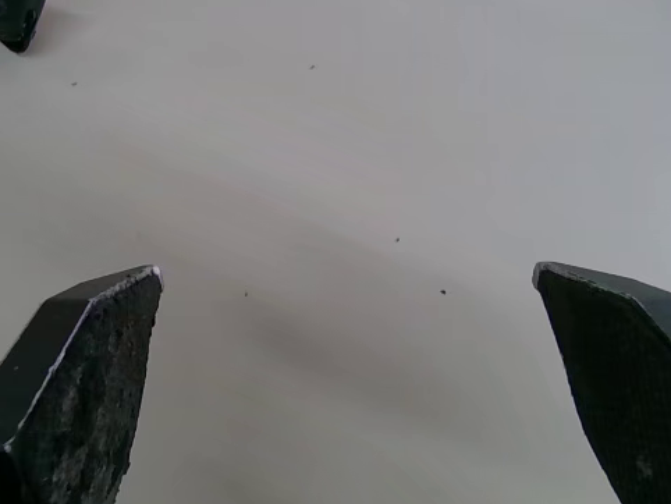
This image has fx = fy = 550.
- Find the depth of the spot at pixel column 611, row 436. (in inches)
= 3.2
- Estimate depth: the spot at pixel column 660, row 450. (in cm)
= 7.1
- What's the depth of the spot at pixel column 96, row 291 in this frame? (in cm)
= 7.6
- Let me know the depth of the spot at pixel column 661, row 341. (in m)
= 0.070
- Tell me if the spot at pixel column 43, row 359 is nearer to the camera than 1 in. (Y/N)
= N
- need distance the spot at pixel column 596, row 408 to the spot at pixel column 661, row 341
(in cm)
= 2.0
